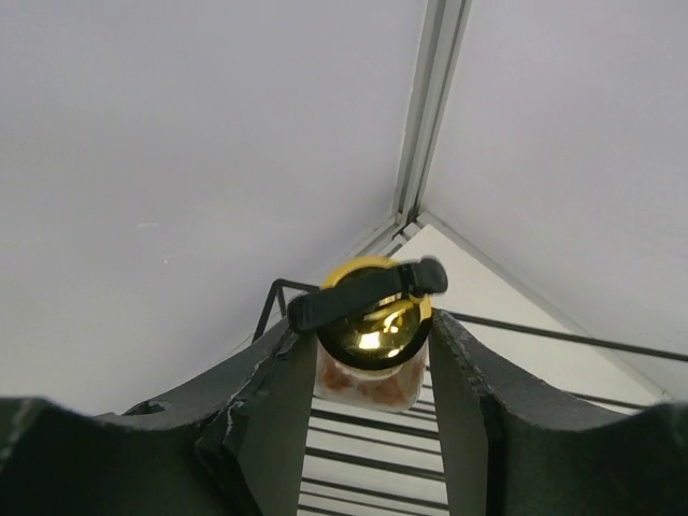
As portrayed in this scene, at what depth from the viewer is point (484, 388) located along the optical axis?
81 millimetres

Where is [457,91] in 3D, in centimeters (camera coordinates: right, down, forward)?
(12.5, -18.2, 50.6)

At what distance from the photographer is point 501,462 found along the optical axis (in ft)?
0.206

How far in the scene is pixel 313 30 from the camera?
0.359 m

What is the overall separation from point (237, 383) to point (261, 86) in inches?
12.26

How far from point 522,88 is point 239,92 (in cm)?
27.5

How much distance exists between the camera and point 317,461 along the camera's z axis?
1.617ft

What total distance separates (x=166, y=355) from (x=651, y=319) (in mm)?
522

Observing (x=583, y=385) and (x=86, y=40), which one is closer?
(x=86, y=40)

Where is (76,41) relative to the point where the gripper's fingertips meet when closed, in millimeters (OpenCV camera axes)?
(-144, -130, 96)

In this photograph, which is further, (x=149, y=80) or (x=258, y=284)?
(x=258, y=284)

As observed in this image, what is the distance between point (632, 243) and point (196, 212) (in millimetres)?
424

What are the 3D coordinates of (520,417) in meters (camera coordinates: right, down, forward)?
(0.024, 0.022, 0.061)

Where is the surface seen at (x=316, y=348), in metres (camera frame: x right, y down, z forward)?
(-0.008, 0.027, 0.139)

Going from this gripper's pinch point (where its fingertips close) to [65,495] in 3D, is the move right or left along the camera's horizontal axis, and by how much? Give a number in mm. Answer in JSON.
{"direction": "left", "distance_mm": 31}

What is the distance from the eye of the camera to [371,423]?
511mm

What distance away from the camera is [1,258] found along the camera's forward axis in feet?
0.928

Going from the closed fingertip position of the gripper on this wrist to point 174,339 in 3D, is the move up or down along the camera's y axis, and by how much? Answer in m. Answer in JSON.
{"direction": "down", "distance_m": 0.059}

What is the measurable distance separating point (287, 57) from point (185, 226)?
0.506 ft

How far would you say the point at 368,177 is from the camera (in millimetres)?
574

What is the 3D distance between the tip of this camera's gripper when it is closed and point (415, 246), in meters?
0.515

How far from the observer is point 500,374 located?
0.088 m

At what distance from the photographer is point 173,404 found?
7.5 centimetres

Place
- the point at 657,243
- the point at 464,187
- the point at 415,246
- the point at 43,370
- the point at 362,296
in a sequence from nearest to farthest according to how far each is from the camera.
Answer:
the point at 362,296 < the point at 43,370 < the point at 657,243 < the point at 464,187 < the point at 415,246

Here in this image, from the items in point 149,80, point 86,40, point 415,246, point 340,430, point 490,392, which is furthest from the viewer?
point 415,246

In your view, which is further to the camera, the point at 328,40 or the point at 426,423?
the point at 426,423

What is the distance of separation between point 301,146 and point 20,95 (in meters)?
0.231
